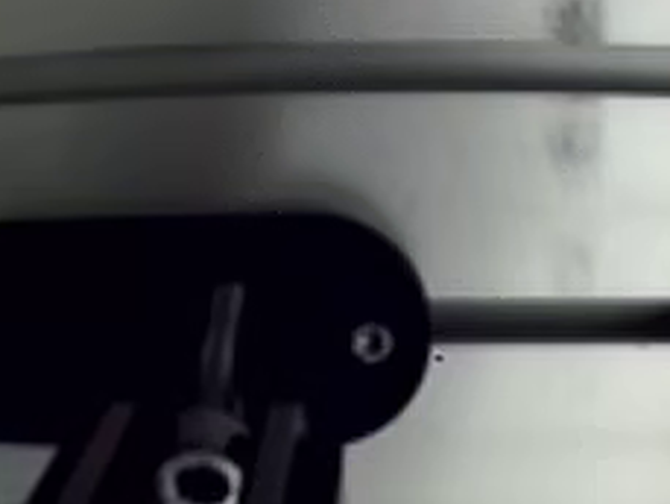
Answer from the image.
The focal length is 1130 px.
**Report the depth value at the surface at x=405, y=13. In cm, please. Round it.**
Roughly 20 cm.

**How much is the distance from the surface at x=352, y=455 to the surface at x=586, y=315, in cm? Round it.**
Roughly 6 cm.

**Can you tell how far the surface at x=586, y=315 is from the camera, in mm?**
Roughly 224 mm.

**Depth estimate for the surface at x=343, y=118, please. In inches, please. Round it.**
Roughly 8 in.

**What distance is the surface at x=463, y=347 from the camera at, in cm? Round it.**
Roughly 22 cm.

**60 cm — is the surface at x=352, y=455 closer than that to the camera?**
Yes.

